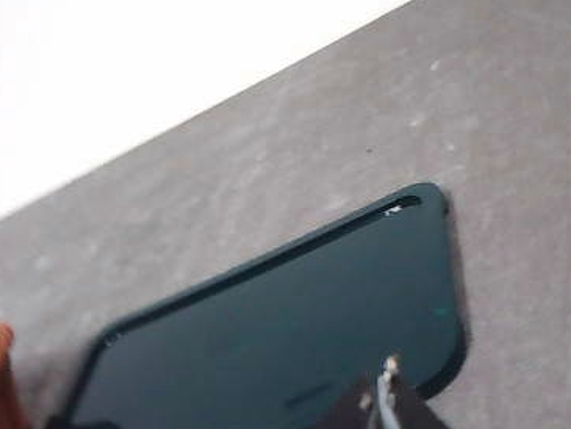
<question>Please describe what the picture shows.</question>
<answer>A dark, shallow, tray-like object with rounded corners lies on a grey surface, with part of a gripper visible at the bottom edge and a bright white area at the upper left.</answer>
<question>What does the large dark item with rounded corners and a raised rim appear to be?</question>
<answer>A shallow tray-like object</answer>
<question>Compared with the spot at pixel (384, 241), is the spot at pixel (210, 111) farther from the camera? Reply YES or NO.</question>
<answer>YES.</answer>
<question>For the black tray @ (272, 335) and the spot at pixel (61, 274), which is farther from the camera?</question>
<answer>It's the spot at pixel (61, 274).</answer>
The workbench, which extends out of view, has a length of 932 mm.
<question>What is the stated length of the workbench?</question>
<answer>The stated length of the workbench is 932 mm.</answer>
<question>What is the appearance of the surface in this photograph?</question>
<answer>A mottled grey, flat surface</answer>
